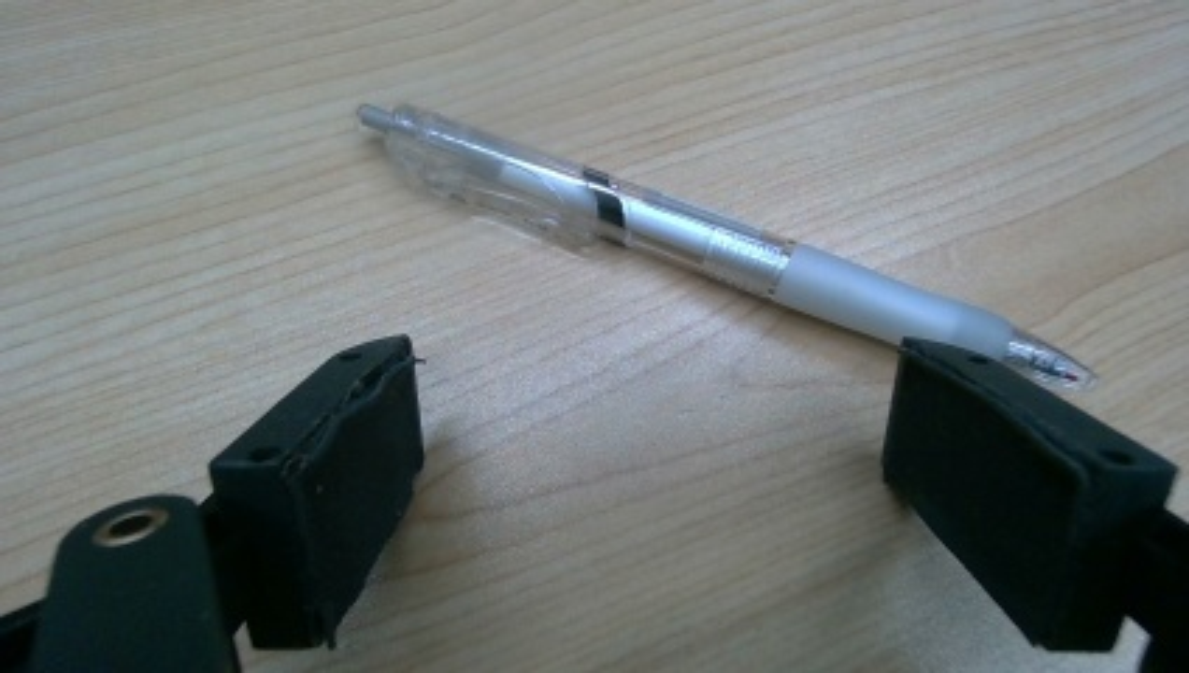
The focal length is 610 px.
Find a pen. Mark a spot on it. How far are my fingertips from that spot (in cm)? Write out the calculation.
Where the fingertips would meet: at (649, 371), depth ~ 11.2 cm
Pen: at (559, 197), depth ~ 12.6 cm
Forward = object depth - fingertip depth = 12.6 - 11.2 = 1.4 cm
Right of the fingertips ~ -1.7 cm
Down from the fingertips ~ -3.5 cm
Straight-line distance = sqrt(forward**2 + right**2 + down**2) = sqrt(1.4**2 + (-1.7)**2 + (-3.5)**2) = 4.1 cm
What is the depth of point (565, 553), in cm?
9.8
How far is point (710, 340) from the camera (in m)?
0.116
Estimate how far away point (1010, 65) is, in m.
0.152
